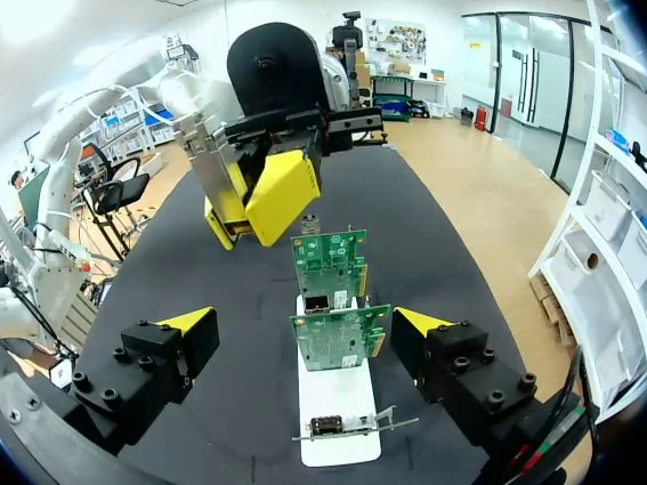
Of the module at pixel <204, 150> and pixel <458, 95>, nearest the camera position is the module at pixel <204, 150>.
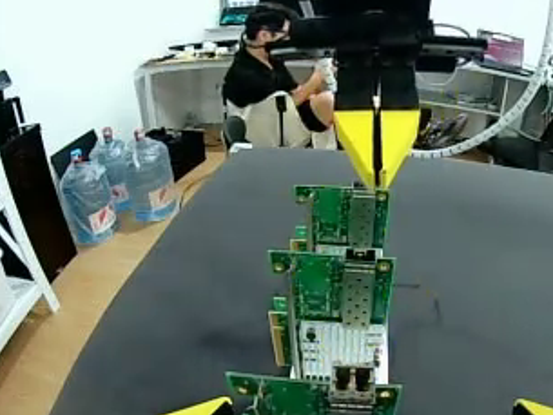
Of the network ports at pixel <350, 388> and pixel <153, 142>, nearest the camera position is the network ports at pixel <350, 388>.
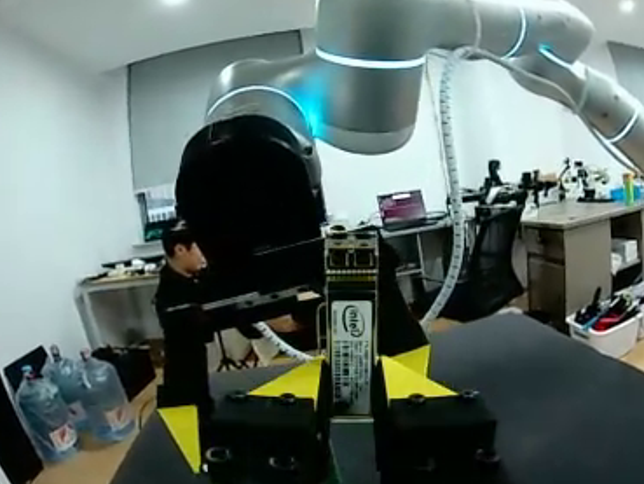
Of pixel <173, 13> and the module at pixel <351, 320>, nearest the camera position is the module at pixel <351, 320>.
